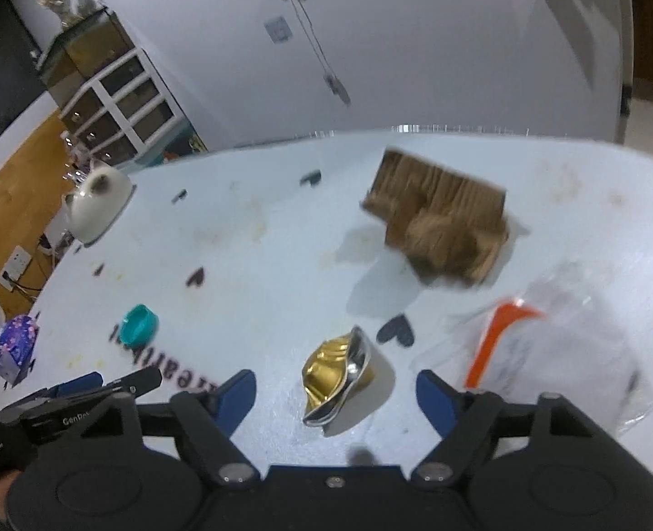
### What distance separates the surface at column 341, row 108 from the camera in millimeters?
~723 millimetres

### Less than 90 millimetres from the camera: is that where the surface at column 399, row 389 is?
No

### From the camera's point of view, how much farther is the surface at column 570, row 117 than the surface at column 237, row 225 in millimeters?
~80 millimetres

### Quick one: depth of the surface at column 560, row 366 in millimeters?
~132 millimetres

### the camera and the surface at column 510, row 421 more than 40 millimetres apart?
Yes

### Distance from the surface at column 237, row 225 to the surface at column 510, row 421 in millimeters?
~360 millimetres

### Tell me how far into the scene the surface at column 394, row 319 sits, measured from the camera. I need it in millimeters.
~234 millimetres

